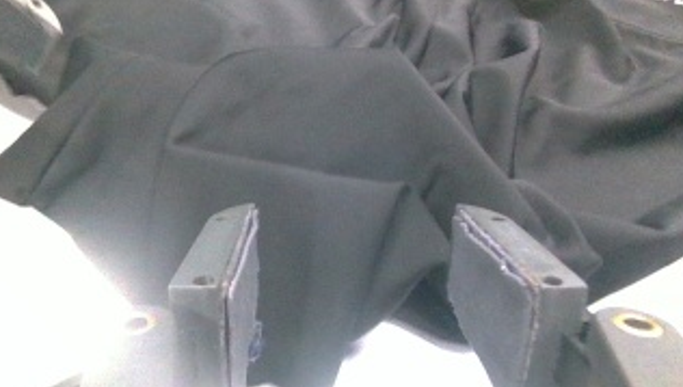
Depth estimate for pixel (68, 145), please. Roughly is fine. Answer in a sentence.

The range from the camera to pixel (68, 145) is 14 cm.

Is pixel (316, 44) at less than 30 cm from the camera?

Yes.

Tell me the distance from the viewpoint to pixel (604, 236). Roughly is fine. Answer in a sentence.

The distance between the camera and pixel (604, 236) comes out to 17 cm.

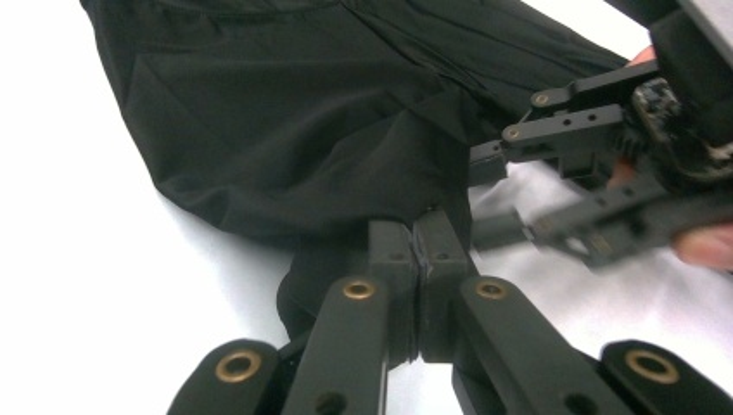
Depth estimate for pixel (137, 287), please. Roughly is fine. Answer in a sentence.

The range from the camera to pixel (137, 287) is 15 cm.

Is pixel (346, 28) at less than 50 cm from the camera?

Yes.

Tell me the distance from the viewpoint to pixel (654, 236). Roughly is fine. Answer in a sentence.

The distance between the camera and pixel (654, 236) comes out to 13 cm.

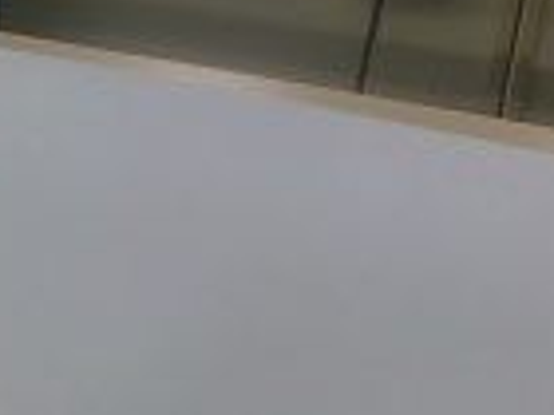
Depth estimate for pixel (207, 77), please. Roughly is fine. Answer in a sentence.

The range from the camera to pixel (207, 77) is 59 cm.

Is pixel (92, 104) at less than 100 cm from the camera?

Yes.

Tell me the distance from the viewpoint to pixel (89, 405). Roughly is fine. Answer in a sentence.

The distance between the camera and pixel (89, 405) comes out to 24 cm.

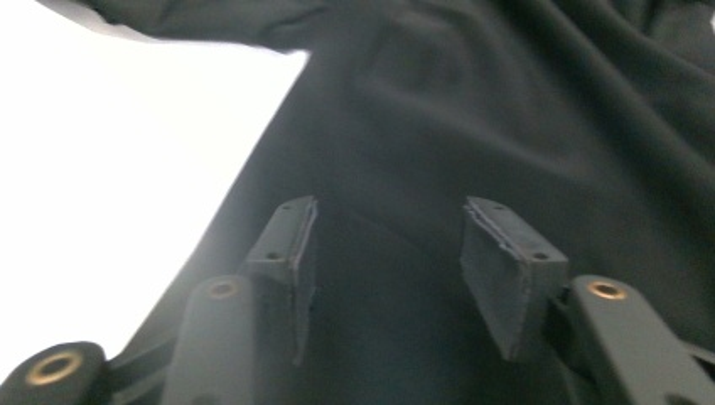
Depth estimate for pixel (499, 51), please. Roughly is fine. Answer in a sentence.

The range from the camera to pixel (499, 51) is 17 cm.

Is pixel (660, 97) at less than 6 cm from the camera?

No.

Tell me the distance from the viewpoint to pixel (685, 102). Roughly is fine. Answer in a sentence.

The distance between the camera and pixel (685, 102) comes out to 15 cm.

